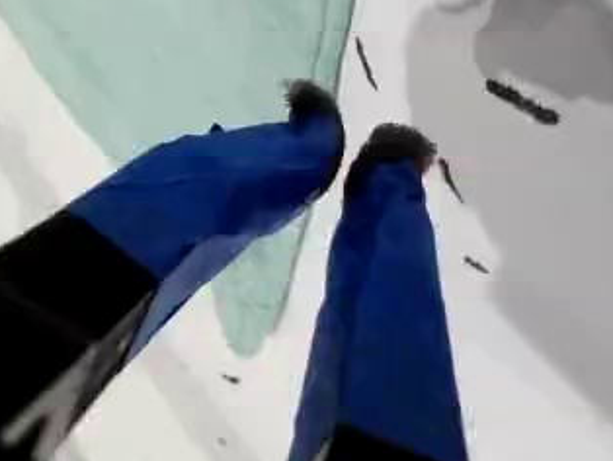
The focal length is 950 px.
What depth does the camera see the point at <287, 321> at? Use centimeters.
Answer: 23.4 centimeters.
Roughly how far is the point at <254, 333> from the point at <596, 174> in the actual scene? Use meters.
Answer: 0.133 meters.
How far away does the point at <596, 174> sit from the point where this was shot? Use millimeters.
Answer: 136 millimeters.
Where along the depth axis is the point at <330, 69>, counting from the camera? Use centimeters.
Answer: 18.4 centimeters.
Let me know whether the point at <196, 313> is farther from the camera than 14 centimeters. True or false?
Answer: True.
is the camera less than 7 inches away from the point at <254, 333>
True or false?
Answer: False.
